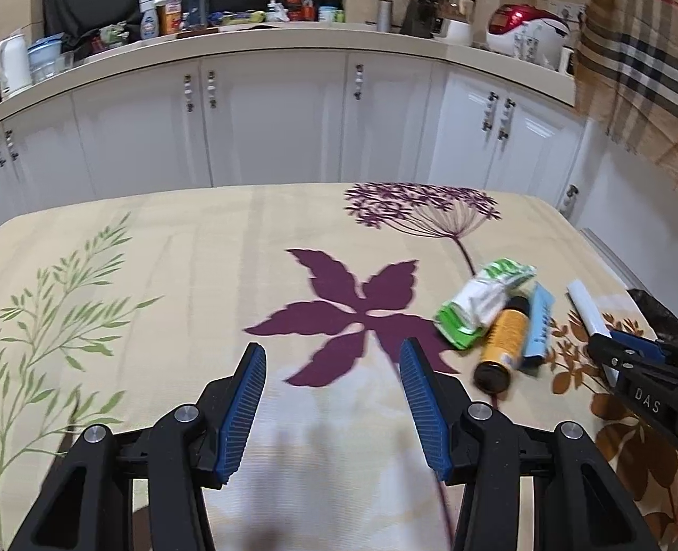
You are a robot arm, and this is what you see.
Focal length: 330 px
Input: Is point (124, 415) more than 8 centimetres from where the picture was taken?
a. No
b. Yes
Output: b
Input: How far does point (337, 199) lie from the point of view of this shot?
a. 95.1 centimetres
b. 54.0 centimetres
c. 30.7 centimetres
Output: c
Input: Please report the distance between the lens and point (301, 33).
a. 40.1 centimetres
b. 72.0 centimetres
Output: b
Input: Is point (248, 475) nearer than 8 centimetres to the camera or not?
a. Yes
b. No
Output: b
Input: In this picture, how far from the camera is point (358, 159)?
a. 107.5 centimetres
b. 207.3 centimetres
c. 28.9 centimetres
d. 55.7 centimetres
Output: a
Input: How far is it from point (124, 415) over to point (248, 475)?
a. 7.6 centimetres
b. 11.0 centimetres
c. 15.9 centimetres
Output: a
